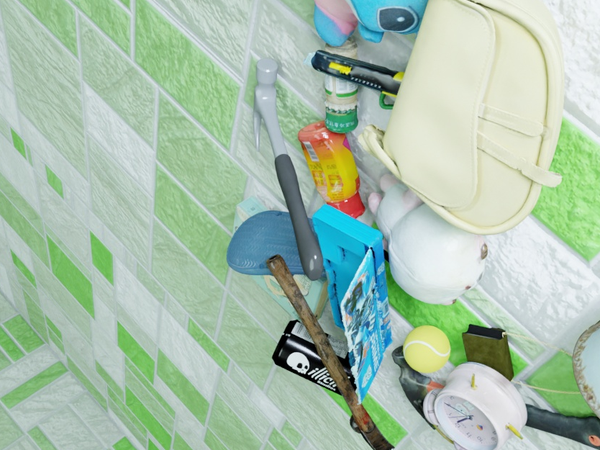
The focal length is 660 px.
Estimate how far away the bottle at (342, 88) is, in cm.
78.0
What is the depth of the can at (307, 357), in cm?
106.6
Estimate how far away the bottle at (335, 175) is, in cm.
86.6
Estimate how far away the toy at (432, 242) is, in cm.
78.7
